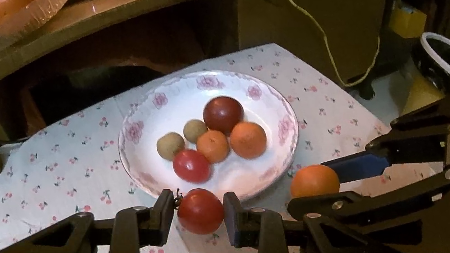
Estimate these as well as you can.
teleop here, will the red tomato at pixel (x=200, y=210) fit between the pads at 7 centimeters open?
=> yes
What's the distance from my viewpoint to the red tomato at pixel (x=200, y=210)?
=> about 14.4 centimeters
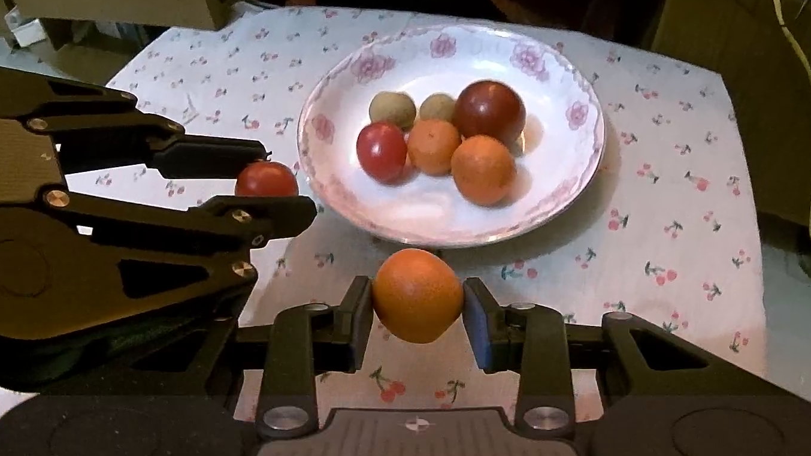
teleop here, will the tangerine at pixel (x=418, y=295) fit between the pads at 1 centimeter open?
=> no
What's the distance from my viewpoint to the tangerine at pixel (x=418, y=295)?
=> about 13.0 centimeters
